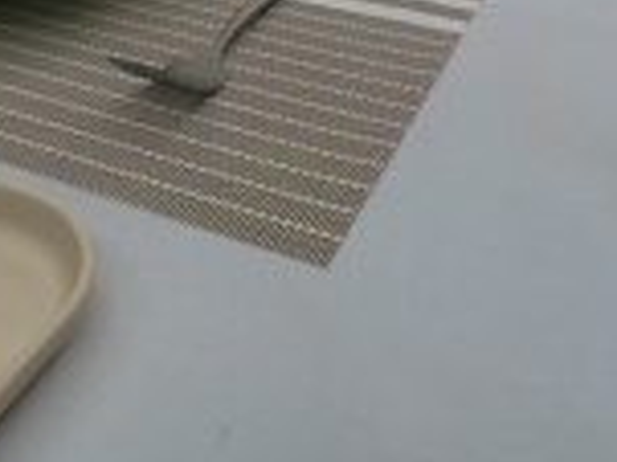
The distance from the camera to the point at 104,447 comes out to 18.9cm.
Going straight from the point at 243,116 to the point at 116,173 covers 5.3cm.
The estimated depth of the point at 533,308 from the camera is 23.6cm.
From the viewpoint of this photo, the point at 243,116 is 29.6cm away.
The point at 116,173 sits 26.5cm from the camera.
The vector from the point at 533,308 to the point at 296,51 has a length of 14.5cm.
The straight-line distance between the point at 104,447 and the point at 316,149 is 12.8cm.
